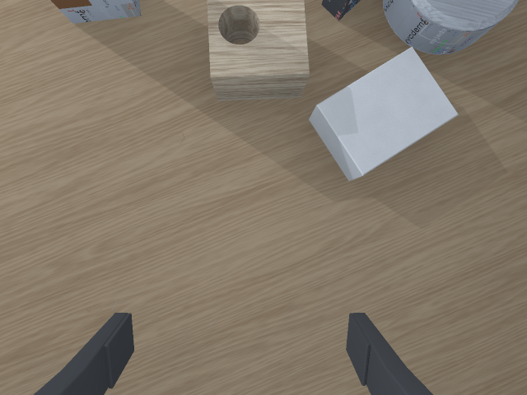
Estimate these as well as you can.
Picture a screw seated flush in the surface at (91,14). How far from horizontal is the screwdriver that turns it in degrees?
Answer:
0
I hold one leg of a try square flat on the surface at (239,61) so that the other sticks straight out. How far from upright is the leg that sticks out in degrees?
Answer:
0
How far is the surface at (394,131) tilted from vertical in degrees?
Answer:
90
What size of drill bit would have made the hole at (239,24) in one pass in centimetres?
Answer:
2.6
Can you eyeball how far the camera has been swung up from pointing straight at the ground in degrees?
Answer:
4
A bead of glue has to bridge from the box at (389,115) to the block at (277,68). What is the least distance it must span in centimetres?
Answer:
1.8
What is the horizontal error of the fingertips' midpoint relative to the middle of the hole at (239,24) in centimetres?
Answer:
16.7
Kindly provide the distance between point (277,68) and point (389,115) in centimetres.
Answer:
7.9
